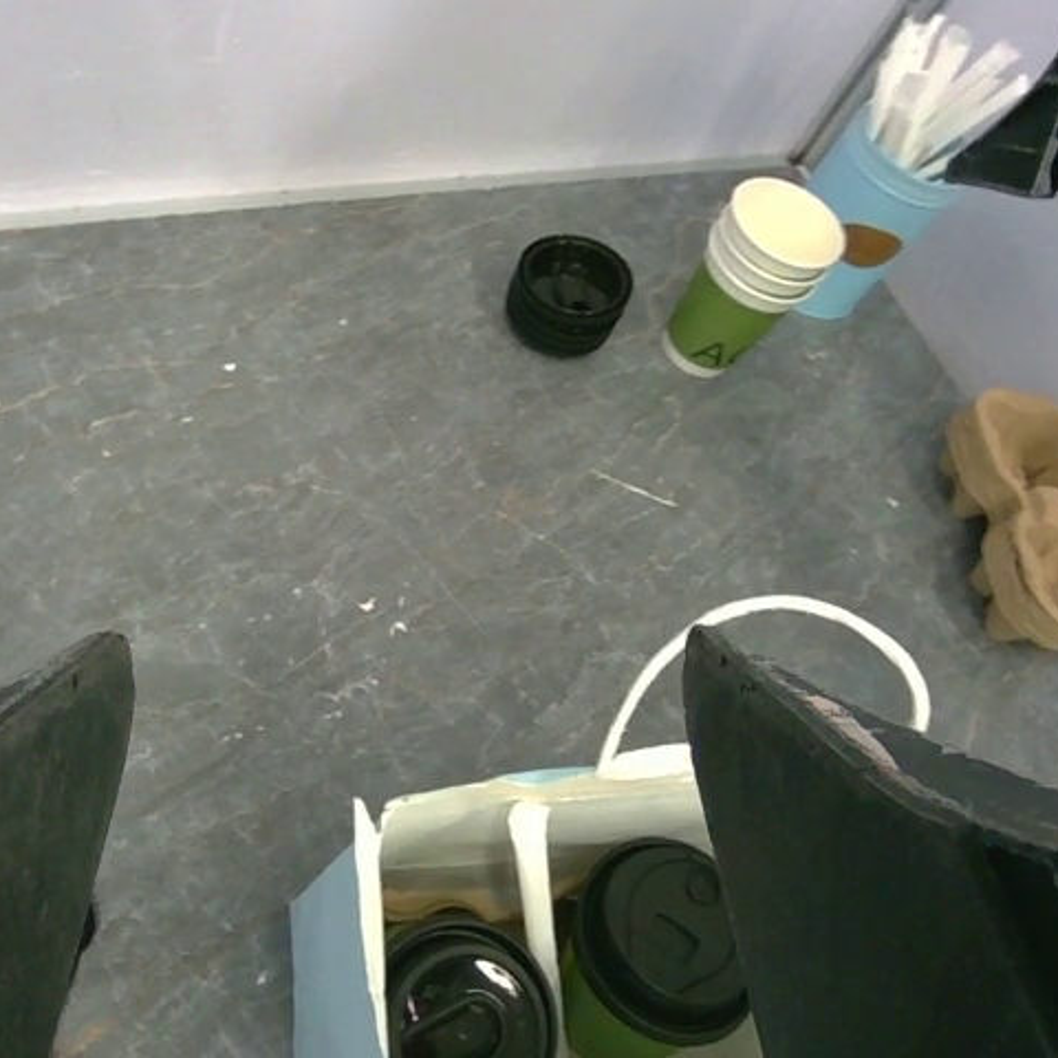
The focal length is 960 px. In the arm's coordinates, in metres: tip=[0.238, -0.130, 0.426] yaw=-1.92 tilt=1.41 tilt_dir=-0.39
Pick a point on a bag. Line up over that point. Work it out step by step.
Bag: at (488, 847)
Spot straight below the gripper: (232, 957)
Error right in the picture ≈ 0.094 m
Error up in the picture ≈ 0.028 m
Picture right, in the arm's axes = (cos(yaw), sin(yaw)) = (cos(-1.92), sin(-1.92)) = (-0.342, -0.940)
Picture up, in the arm's axes = (-sin(yaw), cos(yaw)) = (0.940, -0.342)
Move = error right · picture right + error up · picture up = 0.094 · (-0.342, -0.940) + 0.028 · (0.940, -0.342) = (-0.006, -0.098) m
Target = tip + move = (0.238, -0.130) + (-0.006, -0.098) = (0.232, -0.228) m
Length of the move = √((-0.006)² + (-0.098)²) = 0.098 m
Lined up to begin with (within 0.02 m)? 0.098 ≥ 0.02, so no
